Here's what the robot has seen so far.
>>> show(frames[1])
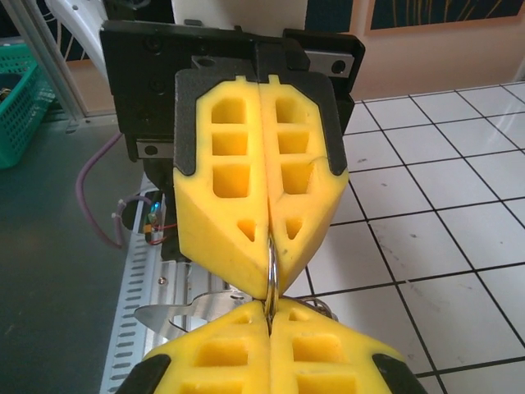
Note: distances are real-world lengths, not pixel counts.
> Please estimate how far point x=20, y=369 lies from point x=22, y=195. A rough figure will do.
30cm
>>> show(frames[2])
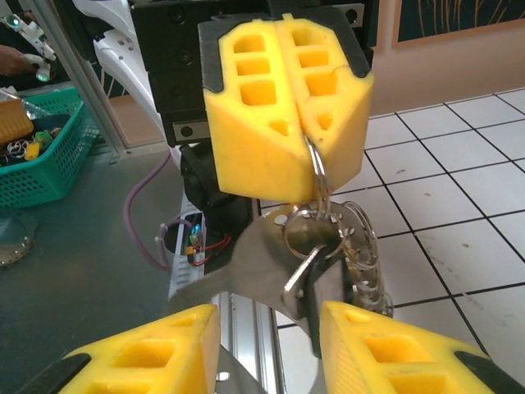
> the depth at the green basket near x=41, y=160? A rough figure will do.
53cm
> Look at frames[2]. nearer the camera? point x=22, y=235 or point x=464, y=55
Point x=22, y=235
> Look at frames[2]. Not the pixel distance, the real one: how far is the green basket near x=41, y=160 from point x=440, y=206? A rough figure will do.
63cm
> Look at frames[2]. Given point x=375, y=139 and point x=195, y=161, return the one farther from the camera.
Point x=375, y=139
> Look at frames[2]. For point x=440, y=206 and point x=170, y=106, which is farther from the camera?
Point x=440, y=206
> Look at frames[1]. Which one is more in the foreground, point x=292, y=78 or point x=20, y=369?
Point x=292, y=78
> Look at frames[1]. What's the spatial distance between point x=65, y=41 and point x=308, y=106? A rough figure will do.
67cm
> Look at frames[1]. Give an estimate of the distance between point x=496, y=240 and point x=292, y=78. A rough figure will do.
44cm
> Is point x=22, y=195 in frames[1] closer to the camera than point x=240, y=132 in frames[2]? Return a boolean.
False
